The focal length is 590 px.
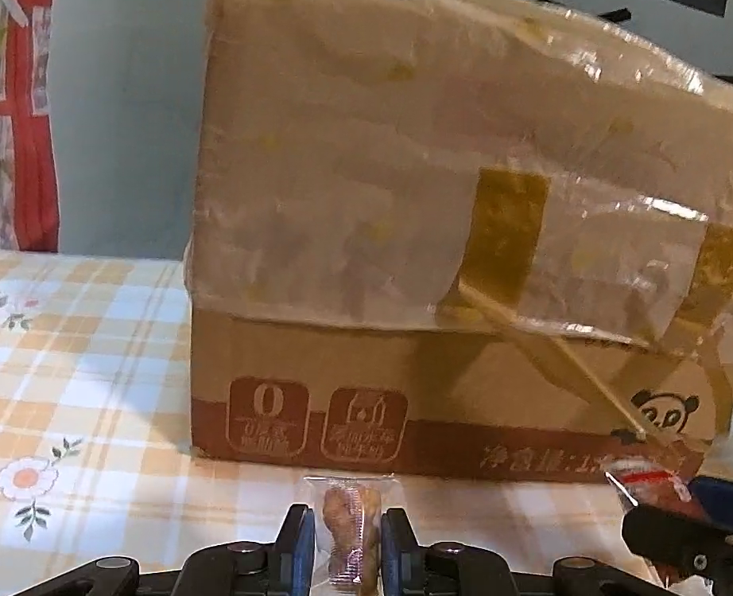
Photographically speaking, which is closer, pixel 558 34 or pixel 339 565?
pixel 339 565

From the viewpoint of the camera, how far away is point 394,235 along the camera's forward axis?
22.5cm

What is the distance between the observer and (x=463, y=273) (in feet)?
0.765

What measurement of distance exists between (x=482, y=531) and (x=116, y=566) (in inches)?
8.20

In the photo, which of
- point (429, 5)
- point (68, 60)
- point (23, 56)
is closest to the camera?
point (429, 5)

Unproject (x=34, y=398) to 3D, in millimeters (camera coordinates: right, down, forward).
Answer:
(-183, 51, 288)

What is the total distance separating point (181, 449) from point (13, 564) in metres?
0.104

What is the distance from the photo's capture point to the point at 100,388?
1.011 feet

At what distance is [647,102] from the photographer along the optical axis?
7.94 inches

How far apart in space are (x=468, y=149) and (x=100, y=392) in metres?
0.231

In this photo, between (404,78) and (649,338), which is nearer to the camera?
(404,78)

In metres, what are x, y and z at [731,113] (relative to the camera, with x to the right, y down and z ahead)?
(0.150, -0.081, 0.205)

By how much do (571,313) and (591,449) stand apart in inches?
3.34

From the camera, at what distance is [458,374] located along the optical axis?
25.6cm

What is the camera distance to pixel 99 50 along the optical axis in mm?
961

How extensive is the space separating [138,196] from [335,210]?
3.532 feet

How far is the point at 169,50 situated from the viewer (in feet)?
3.592

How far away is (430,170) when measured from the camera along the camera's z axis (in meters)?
0.214

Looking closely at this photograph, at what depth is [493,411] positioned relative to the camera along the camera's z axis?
267mm

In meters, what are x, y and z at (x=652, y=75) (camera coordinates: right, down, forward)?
(0.108, -0.087, 0.196)

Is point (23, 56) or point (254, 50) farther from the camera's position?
point (23, 56)

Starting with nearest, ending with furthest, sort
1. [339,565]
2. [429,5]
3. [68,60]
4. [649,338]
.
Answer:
[339,565] < [429,5] < [649,338] < [68,60]

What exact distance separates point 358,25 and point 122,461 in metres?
0.217
